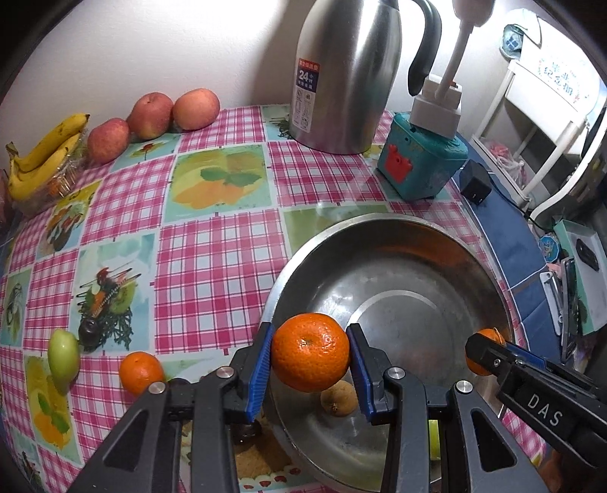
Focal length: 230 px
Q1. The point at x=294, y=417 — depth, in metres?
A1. 0.128 metres

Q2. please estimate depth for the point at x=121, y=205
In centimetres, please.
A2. 20.4 centimetres

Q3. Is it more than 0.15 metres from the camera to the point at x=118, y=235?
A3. yep

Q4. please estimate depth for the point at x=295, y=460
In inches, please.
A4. 4.1 inches

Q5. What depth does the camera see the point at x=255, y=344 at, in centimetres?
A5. 9.2 centimetres

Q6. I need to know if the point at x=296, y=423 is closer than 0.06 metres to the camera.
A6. nope

